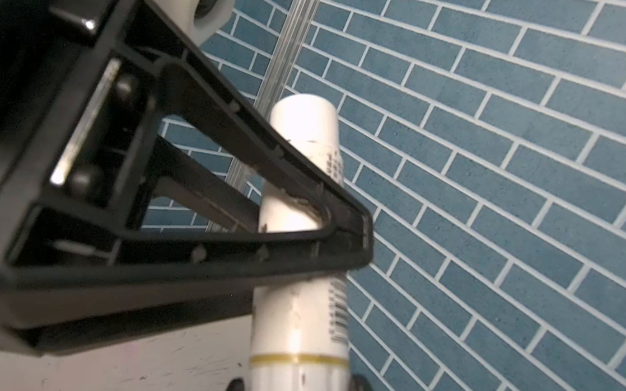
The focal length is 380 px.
Point <508, 164> or point <76, 113>: which one is farther away from the camera?
=> Point <508, 164>
What's the distance to point <618, 377> from the camera position? No need to be exact.
=> 42 cm
camera to point <82, 22> distance pls
No need to be exact.
=> 7 cm
So how far away from us is point <98, 38> in this picture? No need to be exact.
=> 7 cm
Depth estimate for point <60, 302>, please. No need to be exact.
=> 6 cm
